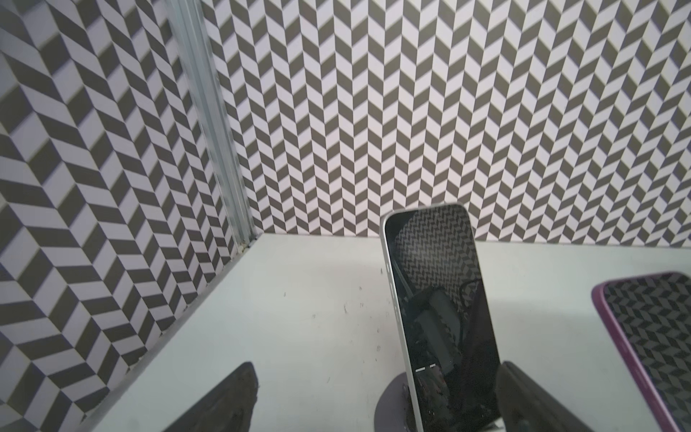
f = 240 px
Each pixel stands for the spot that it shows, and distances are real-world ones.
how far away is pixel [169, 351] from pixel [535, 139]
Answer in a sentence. A straight line from pixel [535, 139] to pixel [169, 351] would be 60.2 cm long.
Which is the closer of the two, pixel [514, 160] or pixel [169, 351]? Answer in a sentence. Depth-wise, of pixel [514, 160] and pixel [169, 351], the nearer is pixel [169, 351].
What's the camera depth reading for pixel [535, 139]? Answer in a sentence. The distance from the camera to pixel [535, 139] comes out to 41.9 cm.
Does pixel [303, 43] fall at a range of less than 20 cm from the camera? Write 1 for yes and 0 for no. 0
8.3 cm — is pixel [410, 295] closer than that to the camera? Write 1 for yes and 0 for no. 0
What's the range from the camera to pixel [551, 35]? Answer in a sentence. Pixel [551, 35] appears at a camera distance of 35.1 cm.
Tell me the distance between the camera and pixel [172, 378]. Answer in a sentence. The scene depth at pixel [172, 378] is 24.6 cm.
